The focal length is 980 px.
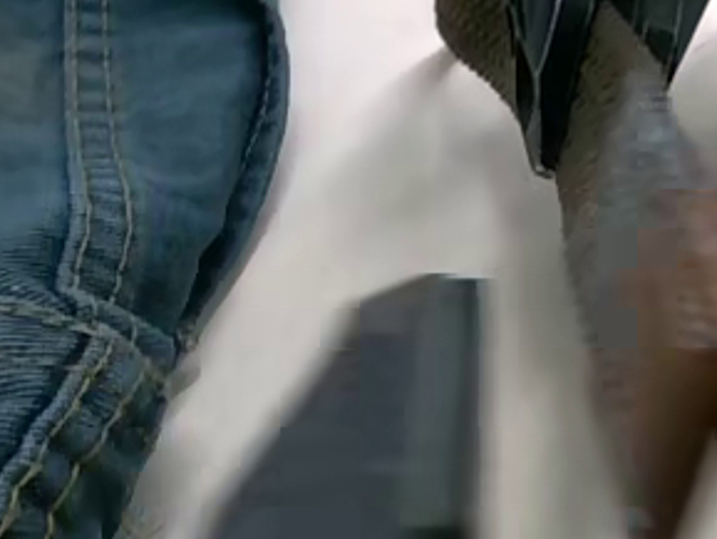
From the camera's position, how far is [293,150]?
0.24 meters

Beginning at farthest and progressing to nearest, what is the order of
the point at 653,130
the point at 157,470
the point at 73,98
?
the point at 73,98, the point at 157,470, the point at 653,130

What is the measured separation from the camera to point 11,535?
13.5cm

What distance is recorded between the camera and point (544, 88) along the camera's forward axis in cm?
17.2

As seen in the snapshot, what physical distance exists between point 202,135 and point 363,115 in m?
0.05

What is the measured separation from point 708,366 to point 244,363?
0.403 ft

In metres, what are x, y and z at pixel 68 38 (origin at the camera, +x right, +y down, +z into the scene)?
(-0.066, -0.053, 0.241)

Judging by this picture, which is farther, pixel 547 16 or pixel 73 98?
pixel 73 98

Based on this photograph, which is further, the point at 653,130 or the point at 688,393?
the point at 653,130

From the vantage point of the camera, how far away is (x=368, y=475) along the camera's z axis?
0.07 m

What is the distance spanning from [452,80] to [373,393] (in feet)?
0.68

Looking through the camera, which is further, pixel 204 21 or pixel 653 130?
pixel 204 21

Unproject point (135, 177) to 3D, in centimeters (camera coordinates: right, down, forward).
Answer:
(-4.4, -1.8, 20.6)

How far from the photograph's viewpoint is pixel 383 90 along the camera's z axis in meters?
0.26

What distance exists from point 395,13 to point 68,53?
98 mm

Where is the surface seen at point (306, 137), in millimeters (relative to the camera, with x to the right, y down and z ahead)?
(-12, -32, 244)

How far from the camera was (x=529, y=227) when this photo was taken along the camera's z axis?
22.8cm

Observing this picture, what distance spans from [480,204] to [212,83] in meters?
0.07

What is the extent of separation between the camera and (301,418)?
7.5cm

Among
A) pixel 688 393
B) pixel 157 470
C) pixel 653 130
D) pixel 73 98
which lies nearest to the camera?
pixel 688 393

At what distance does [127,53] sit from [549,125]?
4.43 inches

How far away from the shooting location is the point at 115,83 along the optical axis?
23.1 cm

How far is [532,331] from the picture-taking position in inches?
7.97
